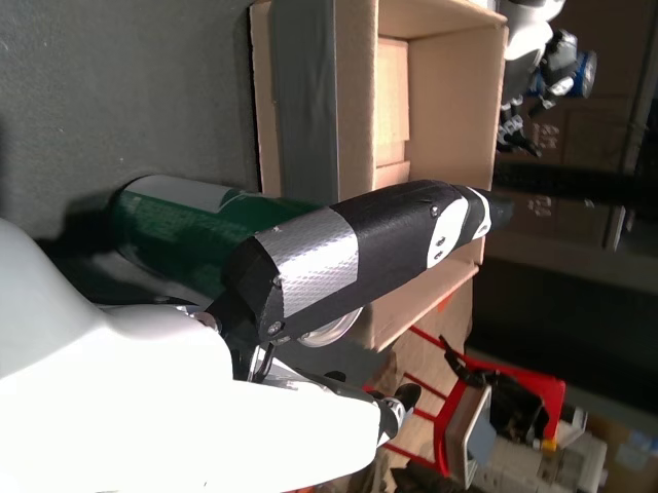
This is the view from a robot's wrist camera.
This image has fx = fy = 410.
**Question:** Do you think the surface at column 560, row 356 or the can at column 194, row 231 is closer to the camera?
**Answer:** the can at column 194, row 231

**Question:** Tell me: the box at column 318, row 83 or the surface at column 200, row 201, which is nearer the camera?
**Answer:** the surface at column 200, row 201

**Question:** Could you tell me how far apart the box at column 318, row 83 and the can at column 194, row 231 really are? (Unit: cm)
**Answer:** ~11.6 cm

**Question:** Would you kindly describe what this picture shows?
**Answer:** A black and white robotic gripper is at a green cylindrical object beside an open cardboard box on a dark surface, with a cluttered room in the background.

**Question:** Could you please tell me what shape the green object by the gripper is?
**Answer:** It is shaped like a cylinder.

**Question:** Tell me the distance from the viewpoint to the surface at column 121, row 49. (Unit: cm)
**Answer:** ~19.3 cm

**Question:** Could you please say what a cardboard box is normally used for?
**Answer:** It is normally used for storing, packing or shipping things.

